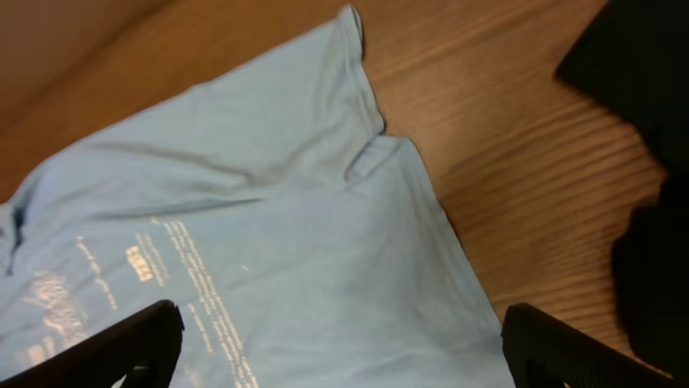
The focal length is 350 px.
Need the left-right offset of the T-shirt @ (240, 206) wrt the fingertips. Report lengths in centimetres. Tell me briefly. Answer: 10.1 cm left.
How far does the TCP still need to travel forward to reach the level of the T-shirt? Report lengths in centimetres. Answer in a sentence. Answer: That'd be 23.6 cm.
